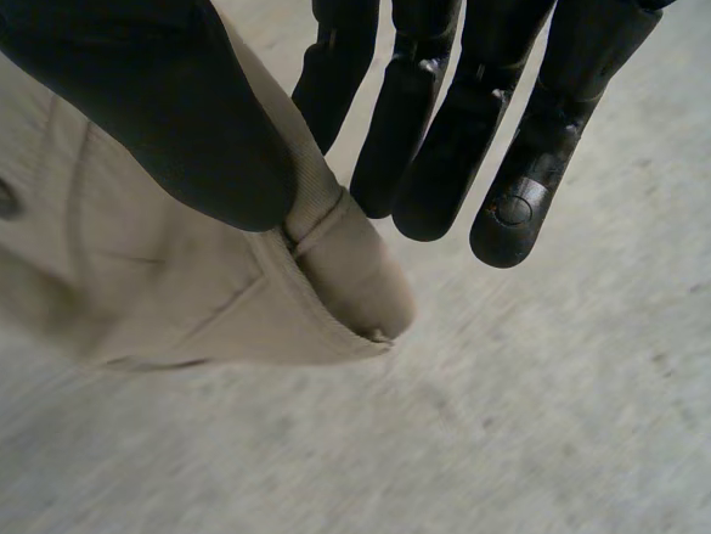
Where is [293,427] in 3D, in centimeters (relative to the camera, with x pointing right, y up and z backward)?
(-7.5, -19.5, -58.8)

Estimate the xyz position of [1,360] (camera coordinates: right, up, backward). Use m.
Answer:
(-0.430, -0.114, -0.580)

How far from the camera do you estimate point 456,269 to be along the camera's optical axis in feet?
2.206

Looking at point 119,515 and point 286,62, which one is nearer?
point 119,515

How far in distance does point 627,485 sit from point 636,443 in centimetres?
5.4

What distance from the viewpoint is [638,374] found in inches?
25.53

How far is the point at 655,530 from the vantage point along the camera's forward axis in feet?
1.927

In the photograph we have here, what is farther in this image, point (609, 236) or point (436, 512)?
point (609, 236)

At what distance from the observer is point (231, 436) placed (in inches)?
22.78

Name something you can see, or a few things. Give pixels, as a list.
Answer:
- shorts [179,296]

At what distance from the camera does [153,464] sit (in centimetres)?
56.1

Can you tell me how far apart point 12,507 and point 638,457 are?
2.451ft

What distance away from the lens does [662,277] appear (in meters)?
0.698

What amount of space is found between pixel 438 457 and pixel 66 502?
43.1cm

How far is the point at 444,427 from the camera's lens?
0.604 meters

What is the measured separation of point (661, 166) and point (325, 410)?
65.2 cm

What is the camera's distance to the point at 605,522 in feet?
1.920
